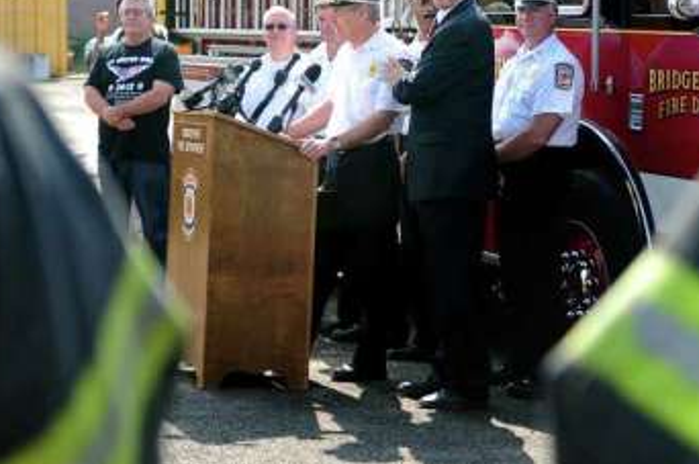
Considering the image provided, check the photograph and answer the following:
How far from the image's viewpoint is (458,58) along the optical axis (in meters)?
7.72

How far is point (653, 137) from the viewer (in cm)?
796

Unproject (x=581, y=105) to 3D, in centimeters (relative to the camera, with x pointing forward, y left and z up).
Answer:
(837, -110, 60)

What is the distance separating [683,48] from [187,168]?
7.76ft

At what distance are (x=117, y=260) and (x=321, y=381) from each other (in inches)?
279

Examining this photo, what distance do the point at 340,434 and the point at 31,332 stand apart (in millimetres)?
5980

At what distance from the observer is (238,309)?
26.8 ft

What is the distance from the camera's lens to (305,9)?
12669 millimetres

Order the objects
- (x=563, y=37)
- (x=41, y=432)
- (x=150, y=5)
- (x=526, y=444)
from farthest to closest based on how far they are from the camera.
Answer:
1. (x=150, y=5)
2. (x=563, y=37)
3. (x=526, y=444)
4. (x=41, y=432)

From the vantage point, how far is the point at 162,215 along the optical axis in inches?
402

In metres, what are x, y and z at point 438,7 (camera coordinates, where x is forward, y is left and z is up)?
(7.93, -0.40, 1.01)

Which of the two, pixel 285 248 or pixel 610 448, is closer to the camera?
pixel 610 448

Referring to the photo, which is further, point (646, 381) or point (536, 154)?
point (536, 154)

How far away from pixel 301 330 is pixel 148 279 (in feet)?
21.7

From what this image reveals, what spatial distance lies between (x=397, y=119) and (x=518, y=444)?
7.12 ft

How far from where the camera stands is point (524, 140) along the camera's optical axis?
8124 mm

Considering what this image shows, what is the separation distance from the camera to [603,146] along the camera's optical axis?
810 centimetres

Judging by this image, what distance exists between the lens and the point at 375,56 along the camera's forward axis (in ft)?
28.4

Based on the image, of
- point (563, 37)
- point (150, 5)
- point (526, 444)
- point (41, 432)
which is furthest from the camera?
point (150, 5)

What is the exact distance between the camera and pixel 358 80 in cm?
856

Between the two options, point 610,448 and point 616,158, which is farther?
point 616,158

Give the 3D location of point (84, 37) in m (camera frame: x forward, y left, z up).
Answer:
(55.44, 8.39, 6.15)

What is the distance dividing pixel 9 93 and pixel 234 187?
659 cm
